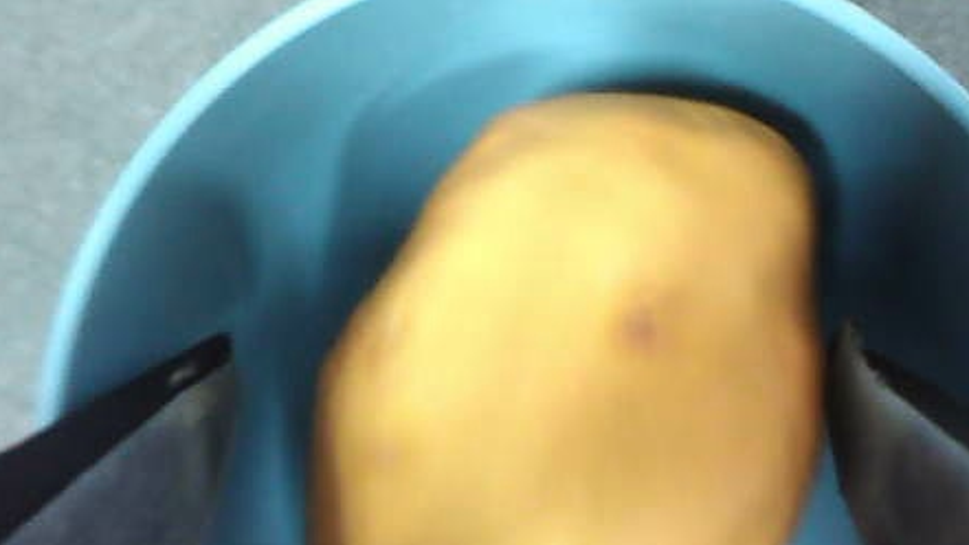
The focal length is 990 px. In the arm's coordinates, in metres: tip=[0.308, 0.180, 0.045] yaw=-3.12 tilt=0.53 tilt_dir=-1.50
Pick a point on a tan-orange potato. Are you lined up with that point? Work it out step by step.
Tan-orange potato: pixel (570, 394)
Going straight down, the gripper lands at: (533, 361)
Error right in the image ≈ 0.004 m
Error up in the image ≈ -0.003 m
Image right, in the arm's axes = (cos(yaw), sin(yaw)) = (cos(-3.12), sin(-3.12)) = (-1.000, -0.022)
Image up, in the arm's axes = (-sin(yaw), cos(yaw)) = (0.022, -1.000)
Move = error right × image right + error up × image up = 0.004 × (-1.000, -0.022) + (-0.003) × (0.022, -1.000) = (-0.004, 0.003) m
New position = tip + move = (0.308, 0.180) + (-0.004, 0.003) = (0.304, 0.183) m
Length of the move = √((-0.004)² + 0.003²) = 0.005 m
Lined up (within 0.02 m)? 0.005 < 0.02, so yes
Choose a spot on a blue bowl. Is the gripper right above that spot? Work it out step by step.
Blue bowl: pixel (255, 154)
Going straight down, the gripper lands at: (533, 361)
Error right in the image ≈ -0.036 m
Error up in the image ≈ 0.026 m
Image right, in the arm's axes = (cos(yaw), sin(yaw)) = (cos(-3.12), sin(-3.12)) = (-1.000, -0.022)
Image up, in the arm's axes = (-sin(yaw), cos(yaw)) = (0.022, -1.000)
Move = error right × image right + error up × image up = -0.036 × (-1.000, -0.022) + 0.026 × (0.022, -1.000) = (0.037, -0.025) m
New position = tip + move = (0.308, 0.180) + (0.037, -0.025) = (0.345, 0.155) m
Length of the move = √(0.037² + (-0.025)²) = 0.045 m
Lined up (within 0.02 m)? 0.045 ≥ 0.02, so no
